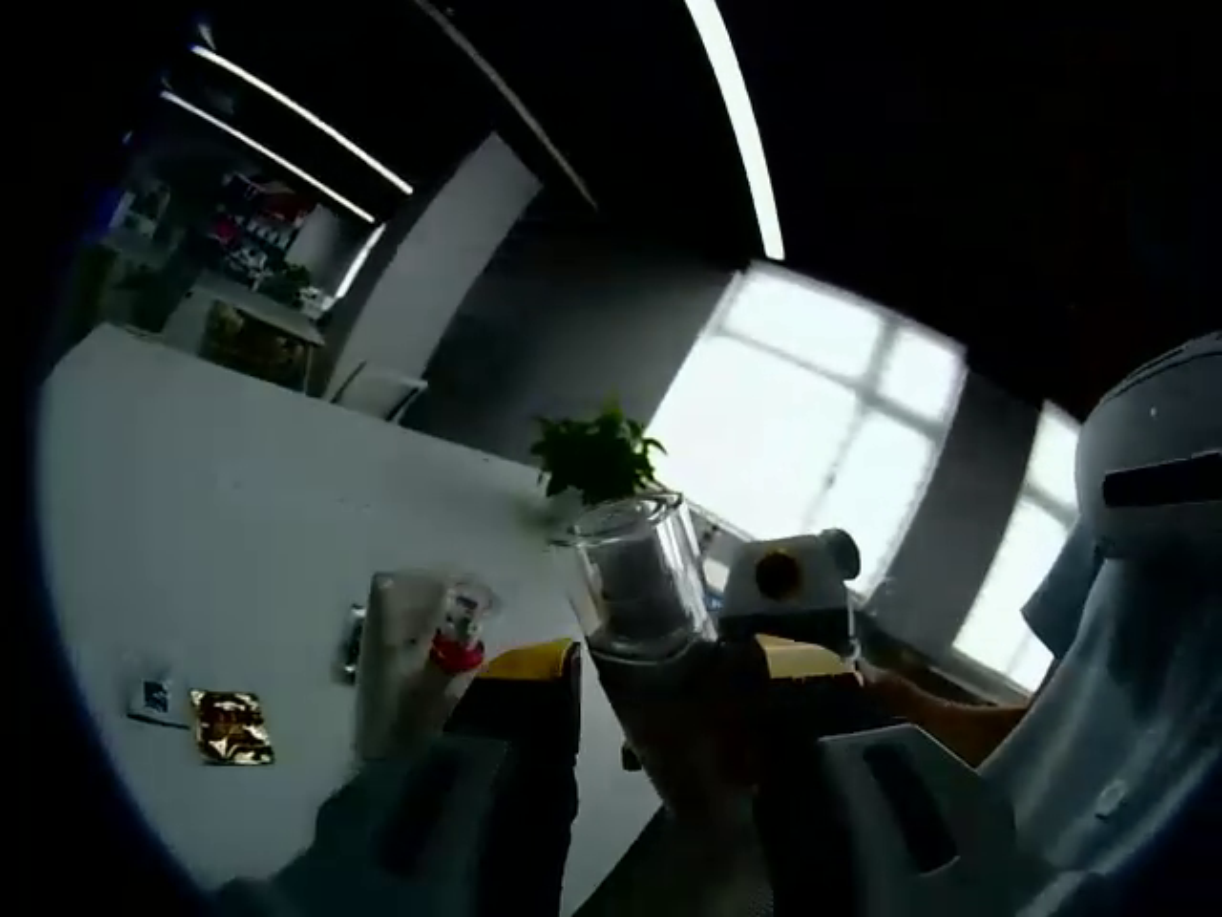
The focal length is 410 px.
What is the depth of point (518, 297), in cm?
294.3
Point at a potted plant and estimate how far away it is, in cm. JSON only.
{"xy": [596, 459], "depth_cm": 104.2}
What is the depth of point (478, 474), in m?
1.128
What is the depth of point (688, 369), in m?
2.567
